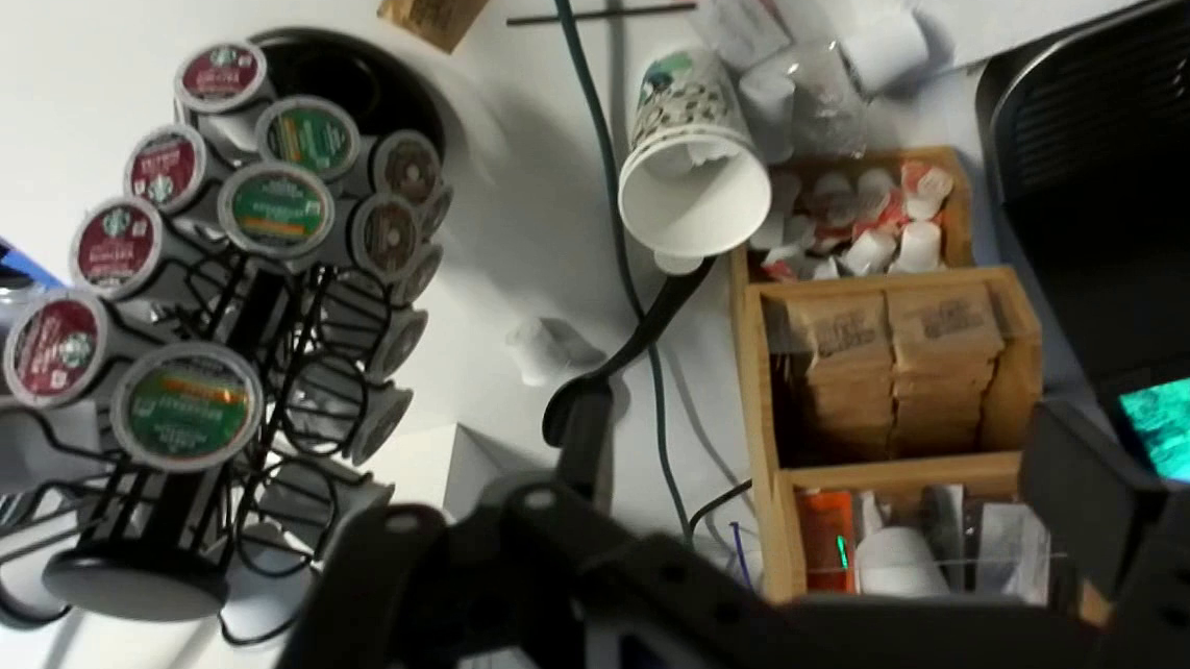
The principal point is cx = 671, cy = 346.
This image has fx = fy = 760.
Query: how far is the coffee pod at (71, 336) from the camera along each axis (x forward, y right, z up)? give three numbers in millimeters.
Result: (309, -242, 4)
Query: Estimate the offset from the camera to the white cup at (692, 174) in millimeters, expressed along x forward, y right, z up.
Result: (479, 13, 107)
